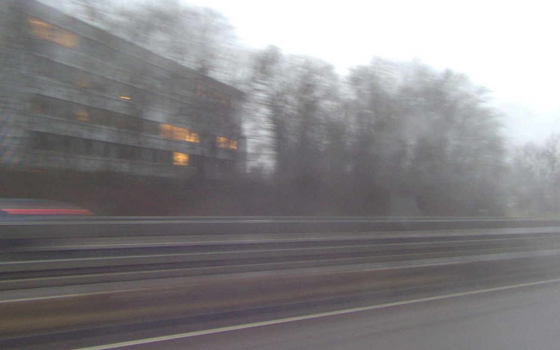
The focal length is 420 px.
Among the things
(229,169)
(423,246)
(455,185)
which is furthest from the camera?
(455,185)

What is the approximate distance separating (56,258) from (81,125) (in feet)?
57.6

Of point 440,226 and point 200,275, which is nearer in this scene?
point 200,275

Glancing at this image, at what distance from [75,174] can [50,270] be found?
20834 millimetres

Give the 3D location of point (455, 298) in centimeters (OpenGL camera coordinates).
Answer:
(279, -189, -681)

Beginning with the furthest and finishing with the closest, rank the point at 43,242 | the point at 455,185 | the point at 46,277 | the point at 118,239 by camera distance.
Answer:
the point at 455,185 → the point at 118,239 → the point at 43,242 → the point at 46,277

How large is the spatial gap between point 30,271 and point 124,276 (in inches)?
42.3

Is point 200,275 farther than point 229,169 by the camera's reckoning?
No

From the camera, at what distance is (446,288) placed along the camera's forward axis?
7370mm

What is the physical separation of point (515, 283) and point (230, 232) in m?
5.69

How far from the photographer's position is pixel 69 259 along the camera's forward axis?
5453 mm

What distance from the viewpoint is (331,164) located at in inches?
1344

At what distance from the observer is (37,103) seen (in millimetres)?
22256

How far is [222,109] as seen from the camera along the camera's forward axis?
94.9 ft

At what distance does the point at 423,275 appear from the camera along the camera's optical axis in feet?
26.2

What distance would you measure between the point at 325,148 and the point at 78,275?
25849 mm

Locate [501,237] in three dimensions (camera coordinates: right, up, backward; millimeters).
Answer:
(5047, -1395, -9899)

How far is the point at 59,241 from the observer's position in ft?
17.4

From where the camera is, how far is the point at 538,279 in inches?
345

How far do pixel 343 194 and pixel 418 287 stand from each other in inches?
841

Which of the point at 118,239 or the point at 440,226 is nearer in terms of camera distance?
the point at 118,239

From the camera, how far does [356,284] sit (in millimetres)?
7370

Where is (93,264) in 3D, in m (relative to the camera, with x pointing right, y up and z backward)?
(-2.35, -1.08, -5.14)
